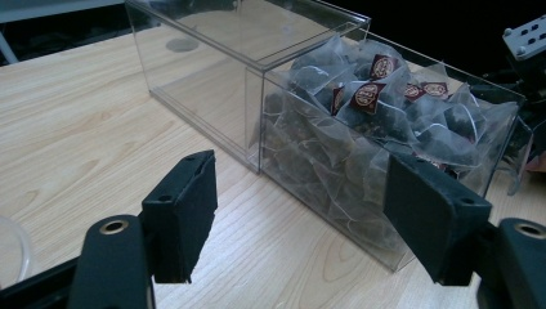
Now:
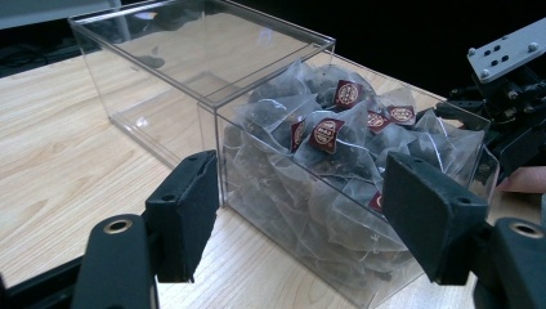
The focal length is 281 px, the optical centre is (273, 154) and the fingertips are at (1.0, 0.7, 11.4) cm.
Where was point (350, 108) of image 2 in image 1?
[388, 76]
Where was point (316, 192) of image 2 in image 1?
[355, 151]
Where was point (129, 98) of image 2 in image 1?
[168, 74]
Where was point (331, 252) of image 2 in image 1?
[365, 212]
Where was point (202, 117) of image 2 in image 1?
[249, 82]
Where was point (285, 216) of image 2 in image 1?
[321, 179]
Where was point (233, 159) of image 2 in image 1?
[274, 124]
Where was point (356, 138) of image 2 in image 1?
[394, 104]
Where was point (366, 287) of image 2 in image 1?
[395, 249]
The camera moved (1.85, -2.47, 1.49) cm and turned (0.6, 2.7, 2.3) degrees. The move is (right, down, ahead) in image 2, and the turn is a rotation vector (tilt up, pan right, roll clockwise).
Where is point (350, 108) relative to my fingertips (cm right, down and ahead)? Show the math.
Match in image 1: (388, 76)
Lens distortion: small
Corrected for the turn = (388, 76) rotated by (-0.6, -2.7, -2.3) degrees = (369, 76)
Parallax in y = 76 - 108 = -32 px
Pixels from centre = 76 - 154 = -78 px
Depth = (focal length * move down - pixels from centre * move ahead) / parallax = (281 * (-2.47) - (-78) * 1.49) / (-32) = (-694.07 - (-116.22)) / (-32) = -577.85 / (-32) = 18.1 cm
Right of the camera = (x - centre x) * depth / focal length = (350 - 273) * 18.1 / 281 = 5.0 cm
Down from the camera = (y - centre y) * depth / focal length = (108 - 154) * 18.1 / 281 = -3.0 cm
From the fingertips = (right, down, depth) - fingertips = (5.0, -3.0, 18.1) - (1.0, 0.7, 11.4) = (4.0, -3.7, 6.7) cm
Between the fingers? no
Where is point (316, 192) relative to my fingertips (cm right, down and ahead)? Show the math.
Match in image 1: (355, 151)
Lens distortion: small
Corrected for the turn = (355, 151) rotated by (-0.6, -2.7, -2.3) degrees = (341, 151)
Parallax in y = 151 - 192 = -41 px
Pixels from centre = 151 - 154 = -3 px
Depth = (focal length * move down - pixels from centre * move ahead) / parallax = (281 * (-2.47) - (-3) * 1.49) / (-41) = (-694.07 - (-4.47)) / (-41) = -689.6 / (-41) = 16.8 cm
Right of the camera = (x - centre x) * depth / focal length = (316 - 273) * 16.8 / 281 = 2.6 cm
Down from the camera = (y - centre y) * depth / focal length = (192 - 154) * 16.8 / 281 = 2.3 cm
From the fingertips = (right, down, depth) - fingertips = (2.6, 2.3, 16.8) - (1.0, 0.7, 11.4) = (1.6, 1.6, 5.4) cm
Between the fingers? no
